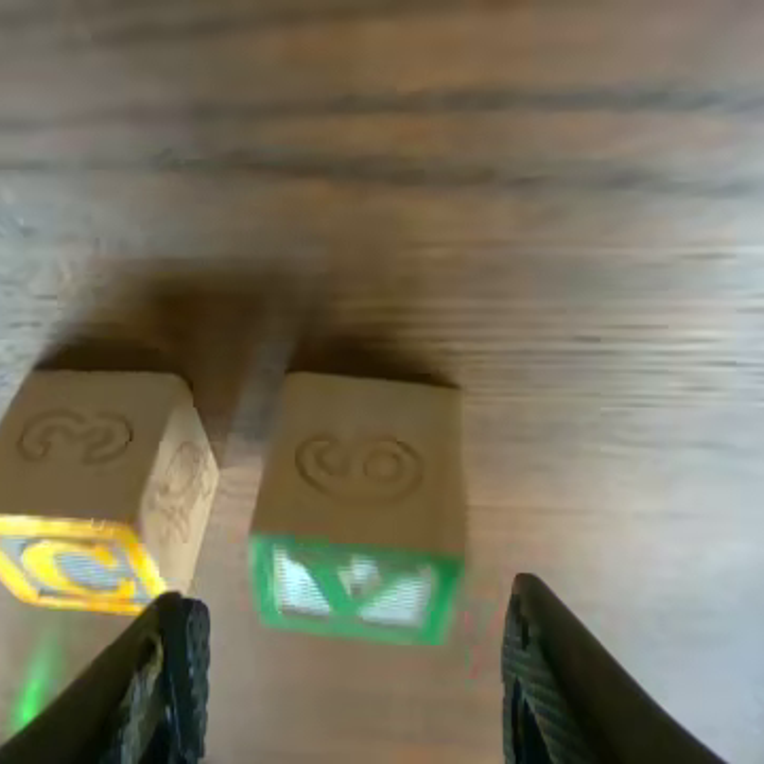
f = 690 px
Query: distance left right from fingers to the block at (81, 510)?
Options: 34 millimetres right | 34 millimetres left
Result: 34 millimetres left
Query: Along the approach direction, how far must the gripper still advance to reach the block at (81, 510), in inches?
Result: 0.3 inches
